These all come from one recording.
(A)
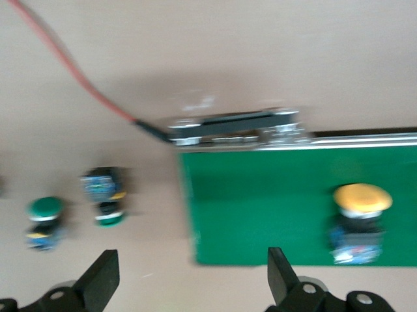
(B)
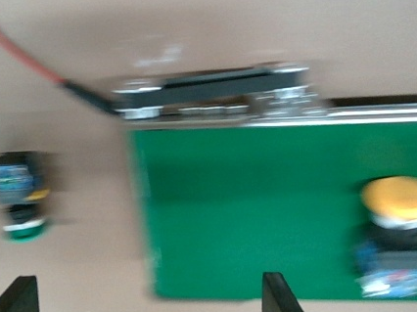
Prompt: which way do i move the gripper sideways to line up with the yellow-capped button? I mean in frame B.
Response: right

